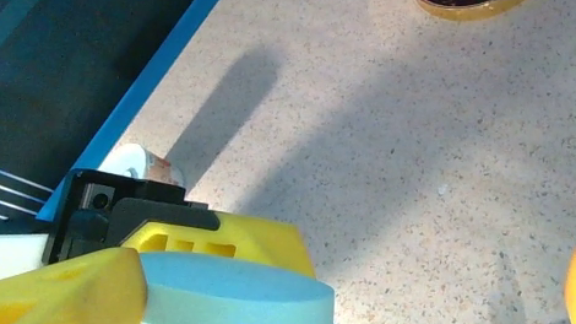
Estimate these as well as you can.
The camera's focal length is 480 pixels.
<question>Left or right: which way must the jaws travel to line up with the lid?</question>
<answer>Left</answer>
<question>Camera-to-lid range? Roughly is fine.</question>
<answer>9 cm</answer>
